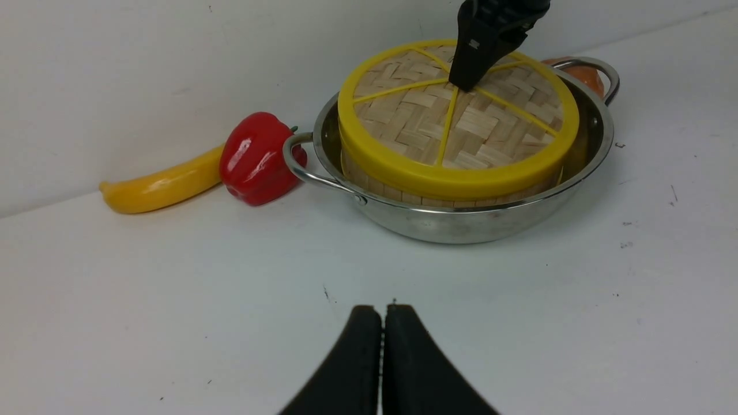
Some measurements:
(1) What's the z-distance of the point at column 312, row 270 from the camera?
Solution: 46 centimetres.
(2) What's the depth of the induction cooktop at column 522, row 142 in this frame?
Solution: Not in this picture.
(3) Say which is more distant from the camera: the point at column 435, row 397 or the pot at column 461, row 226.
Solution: The pot at column 461, row 226.
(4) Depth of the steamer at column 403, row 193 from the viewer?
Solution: 43 centimetres.
